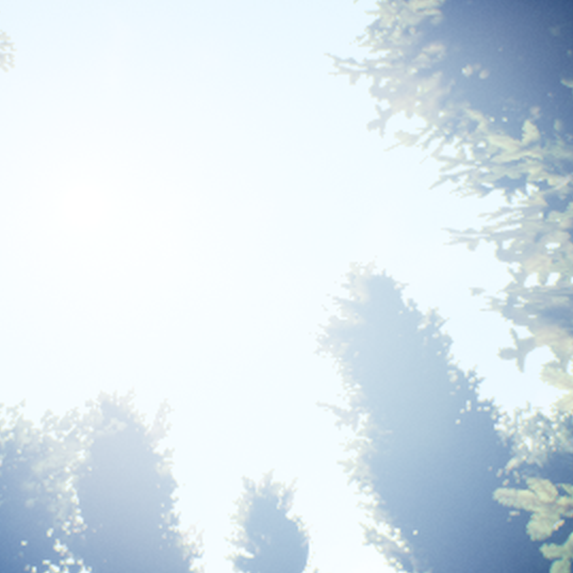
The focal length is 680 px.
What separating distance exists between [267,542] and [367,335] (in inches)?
527

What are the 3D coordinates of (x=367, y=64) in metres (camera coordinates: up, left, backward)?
(3.19, -1.10, -9.87)

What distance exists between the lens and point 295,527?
127 feet

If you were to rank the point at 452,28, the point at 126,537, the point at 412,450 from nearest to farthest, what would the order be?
1. the point at 452,28
2. the point at 126,537
3. the point at 412,450

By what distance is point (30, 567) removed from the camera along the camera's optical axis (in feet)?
97.7

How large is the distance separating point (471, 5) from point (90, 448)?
2752 cm

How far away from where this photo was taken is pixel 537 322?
7.93 m

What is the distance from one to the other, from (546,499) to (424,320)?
32463 millimetres

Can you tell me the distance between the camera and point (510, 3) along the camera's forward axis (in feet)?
28.5

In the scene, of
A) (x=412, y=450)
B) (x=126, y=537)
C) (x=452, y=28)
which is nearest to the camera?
(x=452, y=28)

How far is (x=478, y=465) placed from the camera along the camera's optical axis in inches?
1287

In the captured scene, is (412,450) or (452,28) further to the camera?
(412,450)

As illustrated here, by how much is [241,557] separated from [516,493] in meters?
33.2

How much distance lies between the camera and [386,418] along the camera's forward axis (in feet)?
109

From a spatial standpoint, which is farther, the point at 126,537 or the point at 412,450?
the point at 412,450

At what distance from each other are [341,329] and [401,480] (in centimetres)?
846

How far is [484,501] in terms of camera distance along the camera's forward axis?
3066cm

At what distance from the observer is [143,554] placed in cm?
3025

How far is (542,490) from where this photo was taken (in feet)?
21.6

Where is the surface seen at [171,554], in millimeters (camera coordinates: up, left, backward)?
(-12255, 5441, -31183)

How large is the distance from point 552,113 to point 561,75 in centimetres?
262

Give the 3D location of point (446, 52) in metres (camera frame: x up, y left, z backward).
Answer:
(3.31, -2.18, -9.78)
